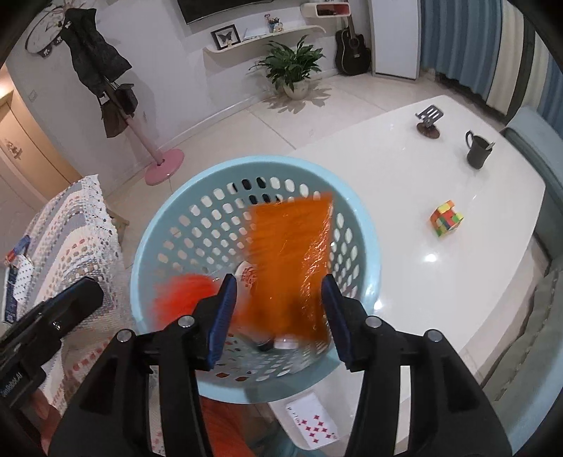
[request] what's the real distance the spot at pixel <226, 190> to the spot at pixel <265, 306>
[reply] 20.0 centimetres
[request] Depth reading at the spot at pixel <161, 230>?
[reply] 25.6 centimetres
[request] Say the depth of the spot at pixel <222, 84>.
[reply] 140.2 centimetres
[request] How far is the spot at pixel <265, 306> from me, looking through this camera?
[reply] 13.7 centimetres
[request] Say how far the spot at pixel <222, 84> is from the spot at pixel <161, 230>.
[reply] 165.4 centimetres
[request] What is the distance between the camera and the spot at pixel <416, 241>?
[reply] 42.0 centimetres
